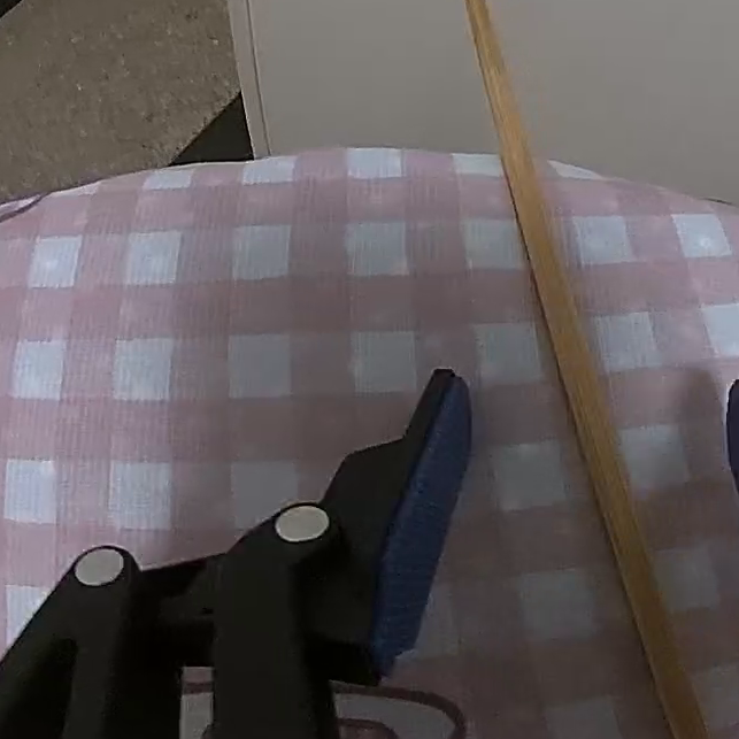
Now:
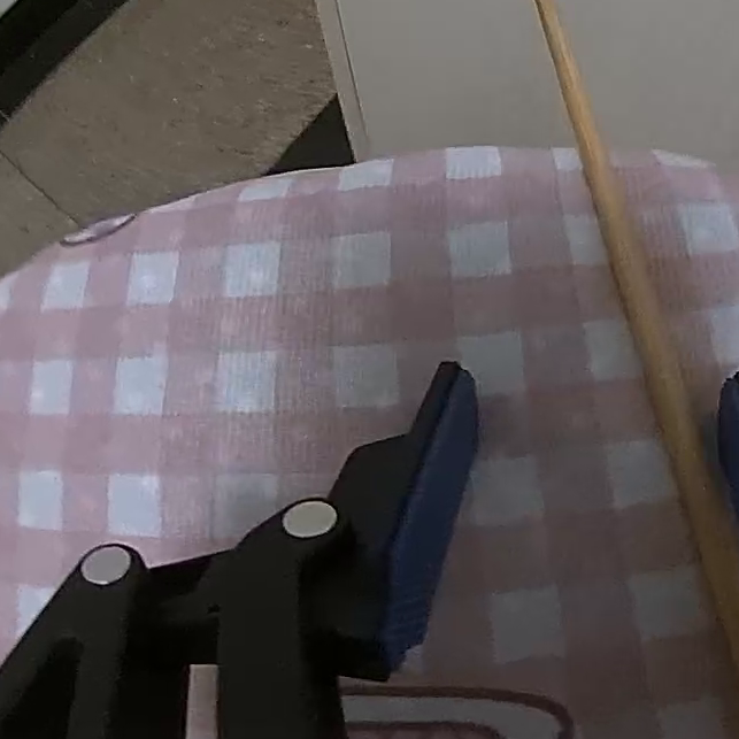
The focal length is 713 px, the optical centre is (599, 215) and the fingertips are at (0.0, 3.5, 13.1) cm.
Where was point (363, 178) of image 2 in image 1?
[267, 173]
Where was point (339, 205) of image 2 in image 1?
[243, 198]
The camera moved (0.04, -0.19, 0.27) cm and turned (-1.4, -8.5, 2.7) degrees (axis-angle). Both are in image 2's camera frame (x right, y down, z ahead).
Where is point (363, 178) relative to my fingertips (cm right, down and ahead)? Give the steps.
Same point in image 1: (267, 173)
Lens distortion: too large to triangulate
Estimated depth ≈ 14.6 cm
Right of the camera ≈ -5.0 cm
Down from the camera ≈ -0.8 cm
From the fingertips = (right, down, depth) - fingertips = (-5.0, -0.8, 14.6) - (0.0, 3.5, 13.1) = (-5.0, -4.3, 1.5) cm
Between the fingers? no
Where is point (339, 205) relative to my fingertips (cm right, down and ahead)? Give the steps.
Same point in image 1: (243, 198)
Lens distortion: too large to triangulate
Estimated depth ≈ 14.1 cm
Right of the camera ≈ -5.4 cm
Down from the camera ≈ -0.2 cm
From the fingertips = (right, down, depth) - fingertips = (-5.4, -0.2, 14.1) - (0.0, 3.5, 13.1) = (-5.4, -3.7, 1.0) cm
Between the fingers? no
